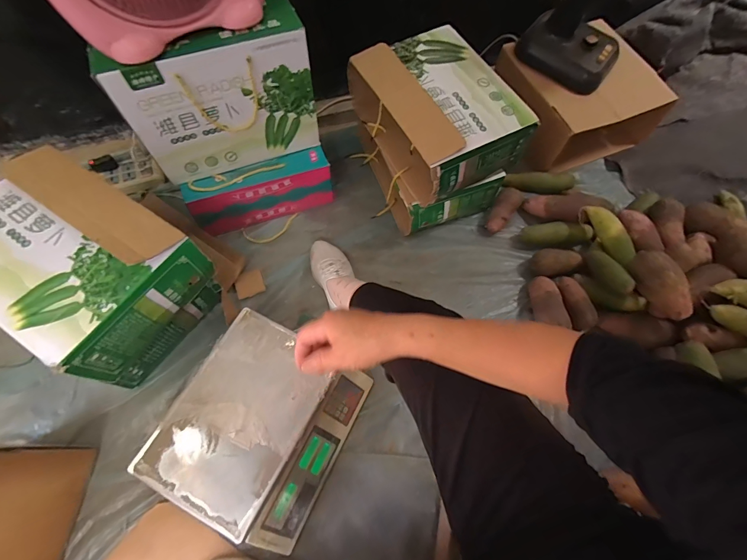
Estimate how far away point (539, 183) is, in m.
0.951
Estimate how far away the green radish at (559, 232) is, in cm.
91.7
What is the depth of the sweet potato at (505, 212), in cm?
95.4
